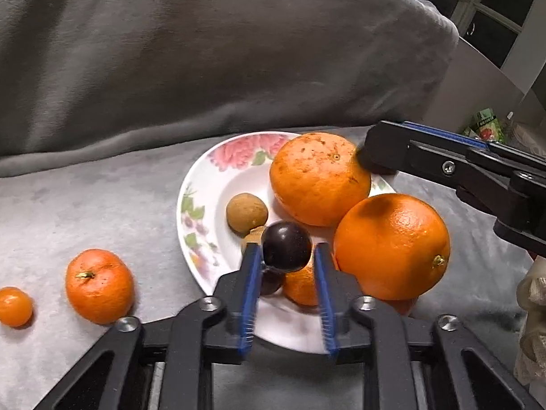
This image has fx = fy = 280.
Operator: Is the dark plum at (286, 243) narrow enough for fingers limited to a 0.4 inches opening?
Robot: No
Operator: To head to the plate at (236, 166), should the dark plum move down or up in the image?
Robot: up
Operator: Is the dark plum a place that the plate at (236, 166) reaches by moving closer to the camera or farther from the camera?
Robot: closer
